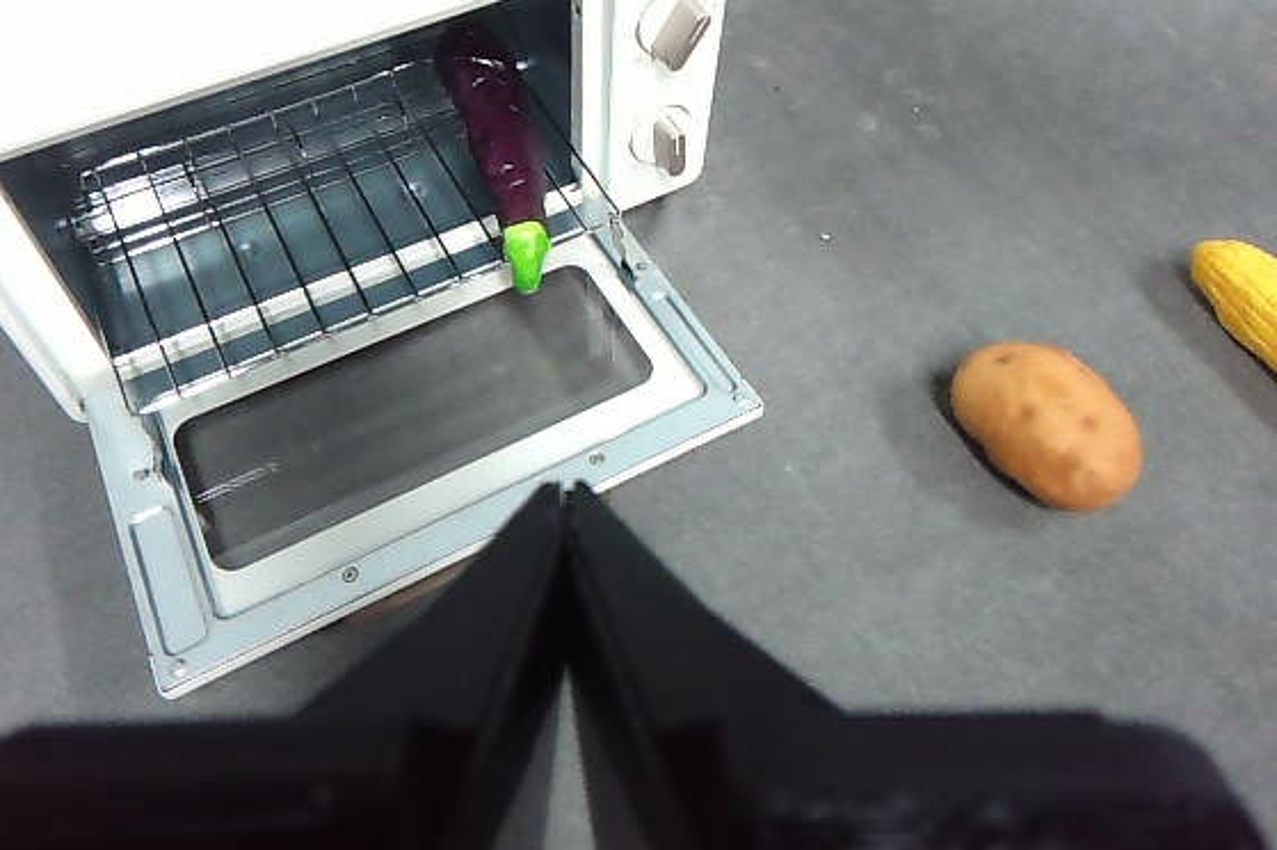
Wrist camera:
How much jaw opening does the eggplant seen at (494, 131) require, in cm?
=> 3.0 cm
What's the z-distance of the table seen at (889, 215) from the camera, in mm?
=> 627 mm
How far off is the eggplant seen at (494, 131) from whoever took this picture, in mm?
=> 513 mm
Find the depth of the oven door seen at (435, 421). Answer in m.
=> 0.546 m
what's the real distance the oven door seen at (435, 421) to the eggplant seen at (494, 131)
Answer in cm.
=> 15.5 cm
